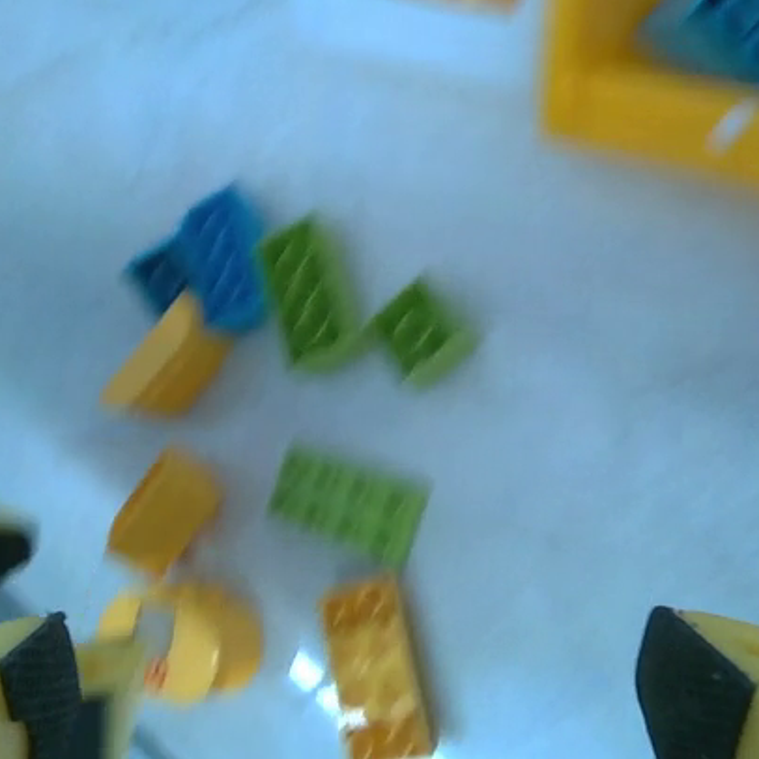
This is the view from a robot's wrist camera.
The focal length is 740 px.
1. Suppose a gust pushed the blue brick at [737, 19] rightward in the camera's view. Would that bring it nearer to the small green lego at [367, 509] side to side?
No.
2. Tap the small green lego at [367, 509] on its right side, camera view. Does the small green lego at [367, 509] end up closer or farther, relative to the blue brick at [737, 19]?
Farther.
